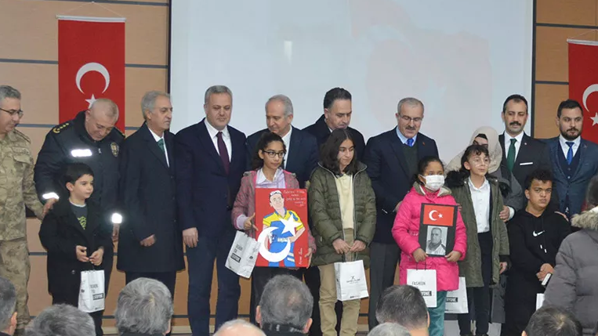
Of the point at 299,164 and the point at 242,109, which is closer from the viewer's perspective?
the point at 299,164

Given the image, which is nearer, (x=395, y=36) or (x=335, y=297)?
(x=335, y=297)

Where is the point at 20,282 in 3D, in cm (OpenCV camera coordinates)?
(-166, 69, 542)

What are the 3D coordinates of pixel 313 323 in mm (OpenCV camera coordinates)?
(89, 981, 5585)

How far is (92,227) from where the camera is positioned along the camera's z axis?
5.25 meters

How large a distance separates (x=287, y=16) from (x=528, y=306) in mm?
3163

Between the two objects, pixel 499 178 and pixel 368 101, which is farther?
pixel 368 101

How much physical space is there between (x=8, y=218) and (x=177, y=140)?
3.60 feet

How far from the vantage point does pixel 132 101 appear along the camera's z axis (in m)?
7.09

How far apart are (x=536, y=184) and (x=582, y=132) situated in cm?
237

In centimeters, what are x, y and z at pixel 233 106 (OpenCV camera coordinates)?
(-52, -49, 711)

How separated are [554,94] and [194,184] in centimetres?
356

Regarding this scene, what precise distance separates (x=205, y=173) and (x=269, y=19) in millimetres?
2096

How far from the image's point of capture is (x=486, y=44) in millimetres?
7481

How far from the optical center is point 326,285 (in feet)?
17.9

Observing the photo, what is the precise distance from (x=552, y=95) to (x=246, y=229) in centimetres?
347

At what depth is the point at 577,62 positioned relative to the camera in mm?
7557

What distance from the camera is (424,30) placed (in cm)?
743

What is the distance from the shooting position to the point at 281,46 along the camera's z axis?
7.21 meters

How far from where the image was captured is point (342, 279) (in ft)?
17.3

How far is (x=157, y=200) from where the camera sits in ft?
17.9
